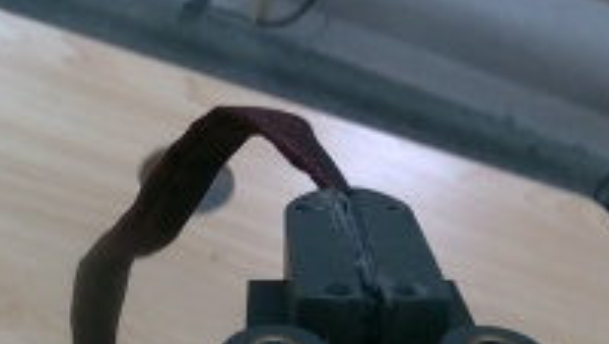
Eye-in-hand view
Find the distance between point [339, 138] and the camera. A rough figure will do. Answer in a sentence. Its depth is about 16 in.
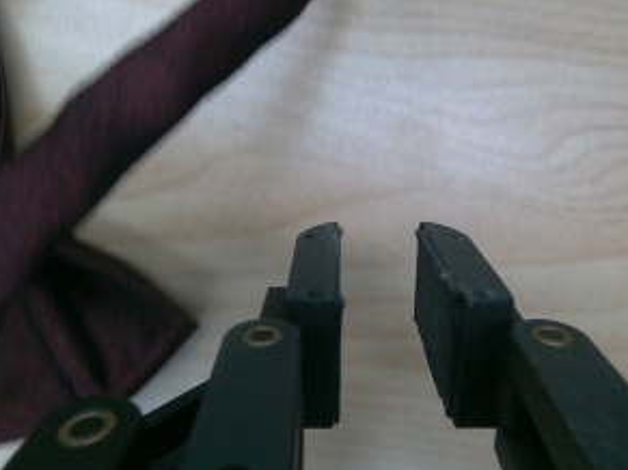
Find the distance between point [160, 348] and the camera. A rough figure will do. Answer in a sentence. Its depth is about 5 in.
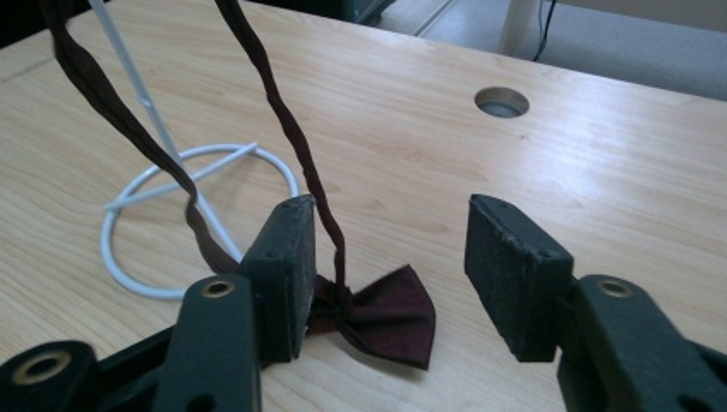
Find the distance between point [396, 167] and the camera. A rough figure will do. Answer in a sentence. Its depth is about 12 in.
